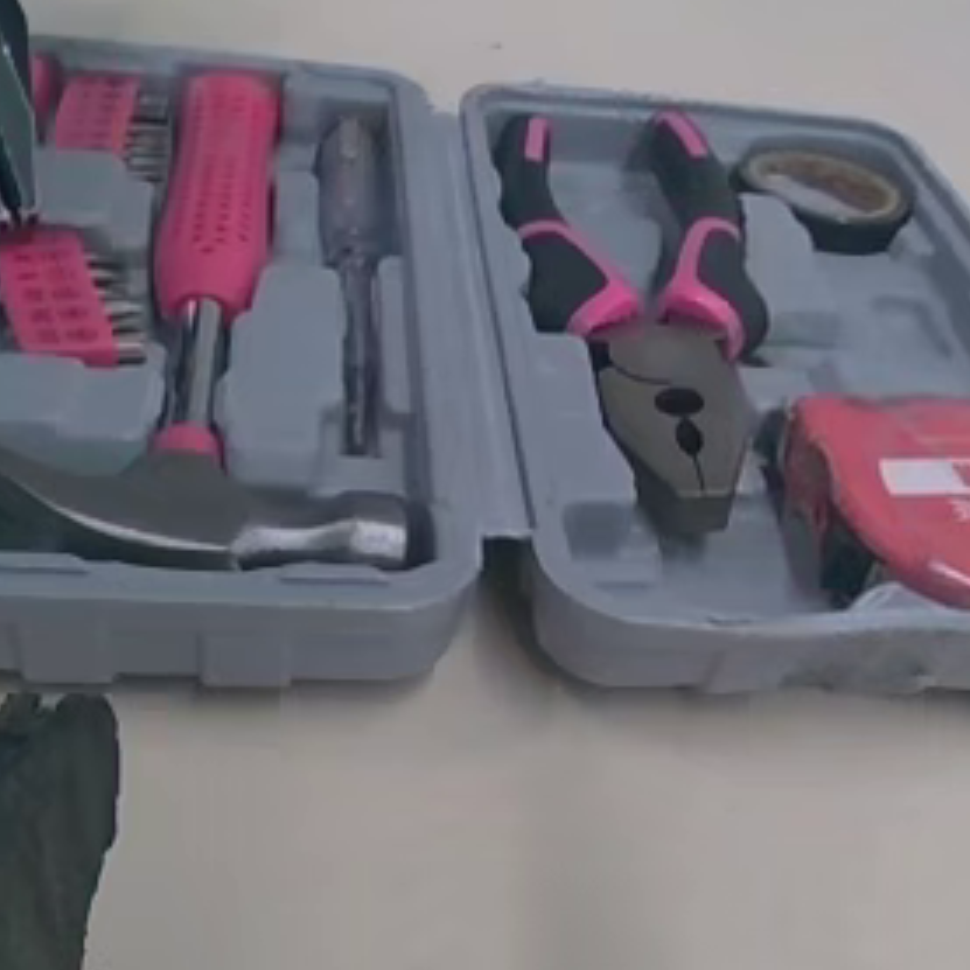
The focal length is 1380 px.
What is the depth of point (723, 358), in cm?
27.3
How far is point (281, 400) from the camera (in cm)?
24.4
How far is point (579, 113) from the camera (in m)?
0.349
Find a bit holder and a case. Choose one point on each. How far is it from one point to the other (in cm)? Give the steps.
Bit holder: at (50, 288), depth ≈ 25.9 cm
Case: at (85, 621), depth ≈ 19.8 cm
Gap in the image plane ≈ 6.6 cm
Depth gap = 25.9 − 19.8 = 6.1 cm
Distance = √(gap in the image plane² + depth gap²) = √(6.6² + 6.1²) = 9.0 cm
